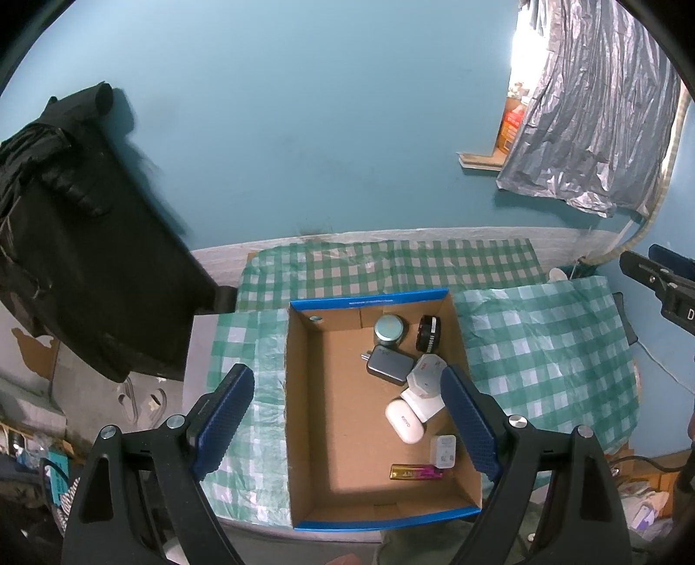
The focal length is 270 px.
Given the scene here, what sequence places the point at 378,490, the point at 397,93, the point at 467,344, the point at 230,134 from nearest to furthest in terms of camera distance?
the point at 378,490 → the point at 467,344 → the point at 397,93 → the point at 230,134

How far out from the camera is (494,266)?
0.869 metres

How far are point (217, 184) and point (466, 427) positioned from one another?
85.2 centimetres

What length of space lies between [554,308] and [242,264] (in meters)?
1.086

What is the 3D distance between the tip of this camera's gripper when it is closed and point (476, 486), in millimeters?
275

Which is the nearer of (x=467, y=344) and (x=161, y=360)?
(x=467, y=344)

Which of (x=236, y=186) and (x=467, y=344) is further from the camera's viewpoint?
(x=236, y=186)

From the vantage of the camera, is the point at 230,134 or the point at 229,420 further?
the point at 230,134

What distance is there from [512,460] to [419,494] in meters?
0.361

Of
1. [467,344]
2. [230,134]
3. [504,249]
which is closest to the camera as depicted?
[467,344]

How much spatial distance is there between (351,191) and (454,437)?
0.697m

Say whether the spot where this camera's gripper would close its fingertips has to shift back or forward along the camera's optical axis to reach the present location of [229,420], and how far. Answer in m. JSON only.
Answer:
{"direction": "back", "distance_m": 0.043}

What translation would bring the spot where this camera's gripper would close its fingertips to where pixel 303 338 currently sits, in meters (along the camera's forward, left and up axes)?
(0.286, 0.065, -0.038)

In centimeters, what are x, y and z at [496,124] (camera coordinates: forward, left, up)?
(52.4, -40.8, 45.2)

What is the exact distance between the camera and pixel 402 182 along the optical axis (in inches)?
28.82

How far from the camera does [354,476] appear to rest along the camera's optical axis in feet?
1.079

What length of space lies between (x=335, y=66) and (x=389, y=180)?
0.375 m

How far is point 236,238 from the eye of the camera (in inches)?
36.71

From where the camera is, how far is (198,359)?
1.448ft

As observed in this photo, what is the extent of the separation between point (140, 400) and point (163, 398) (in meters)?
0.197

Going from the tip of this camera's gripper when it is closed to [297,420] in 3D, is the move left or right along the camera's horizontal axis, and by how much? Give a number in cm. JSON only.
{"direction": "left", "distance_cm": 6.3}

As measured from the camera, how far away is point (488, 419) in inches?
2.91

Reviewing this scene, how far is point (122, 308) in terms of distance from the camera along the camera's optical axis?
0.577m

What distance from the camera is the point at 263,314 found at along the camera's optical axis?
0.480 meters

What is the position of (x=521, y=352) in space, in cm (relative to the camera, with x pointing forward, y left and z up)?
(39.6, -31.9, -10.8)

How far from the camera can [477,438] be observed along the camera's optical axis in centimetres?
7.6

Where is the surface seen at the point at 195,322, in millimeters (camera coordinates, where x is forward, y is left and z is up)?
(482, 307, -61)
